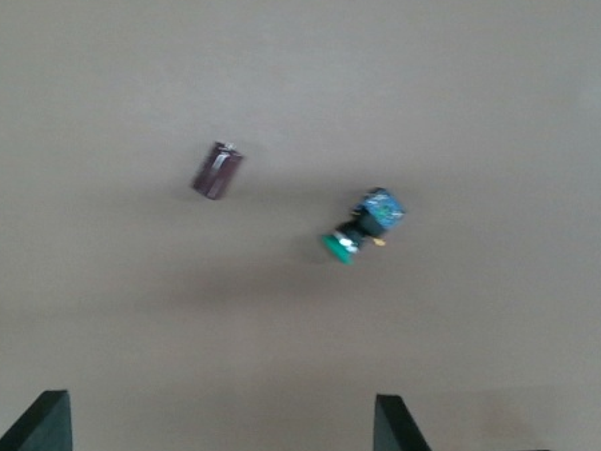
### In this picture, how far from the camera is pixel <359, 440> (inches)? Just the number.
22.5

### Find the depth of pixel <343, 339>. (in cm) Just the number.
54.9

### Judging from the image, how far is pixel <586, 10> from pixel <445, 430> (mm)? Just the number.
449

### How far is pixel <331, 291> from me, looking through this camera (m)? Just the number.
0.539

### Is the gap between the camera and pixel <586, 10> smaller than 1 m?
Yep.

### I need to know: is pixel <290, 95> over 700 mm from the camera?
Nope.

